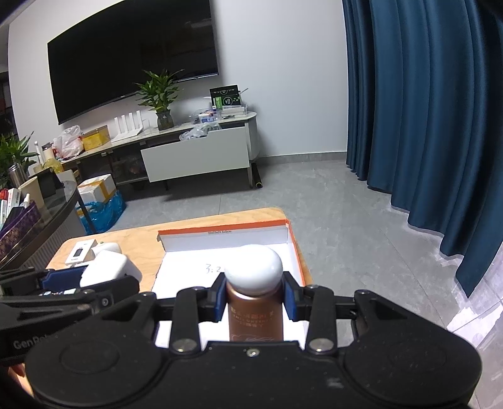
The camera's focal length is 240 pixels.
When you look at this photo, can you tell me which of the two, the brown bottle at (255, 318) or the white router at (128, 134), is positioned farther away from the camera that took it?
white router
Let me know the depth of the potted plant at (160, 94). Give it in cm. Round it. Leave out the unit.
119
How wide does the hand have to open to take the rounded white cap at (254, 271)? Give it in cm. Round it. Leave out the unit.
3
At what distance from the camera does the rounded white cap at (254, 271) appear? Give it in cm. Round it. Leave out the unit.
11
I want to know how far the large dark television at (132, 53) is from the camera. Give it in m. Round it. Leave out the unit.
1.16
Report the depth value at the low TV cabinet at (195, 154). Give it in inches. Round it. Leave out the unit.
48
